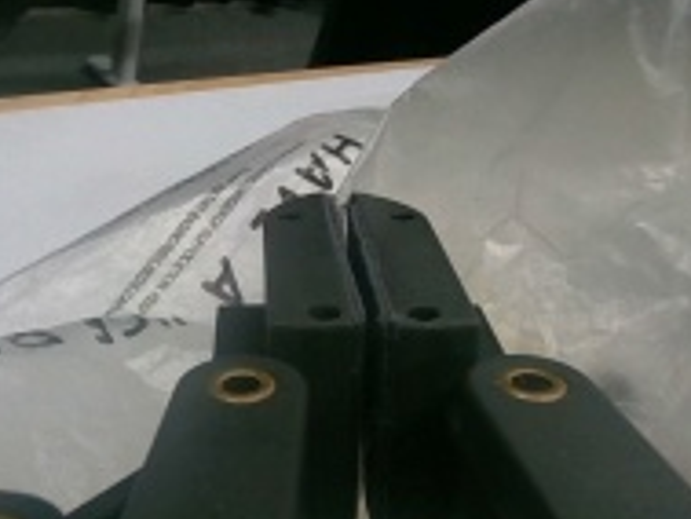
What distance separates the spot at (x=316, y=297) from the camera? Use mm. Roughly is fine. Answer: 91 mm.
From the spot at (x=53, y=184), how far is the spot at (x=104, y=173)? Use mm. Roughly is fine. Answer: 31 mm.
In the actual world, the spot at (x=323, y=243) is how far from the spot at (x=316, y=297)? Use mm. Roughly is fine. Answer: 16 mm.
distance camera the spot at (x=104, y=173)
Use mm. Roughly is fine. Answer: 417 mm.
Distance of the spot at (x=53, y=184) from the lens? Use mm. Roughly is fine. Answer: 394 mm.
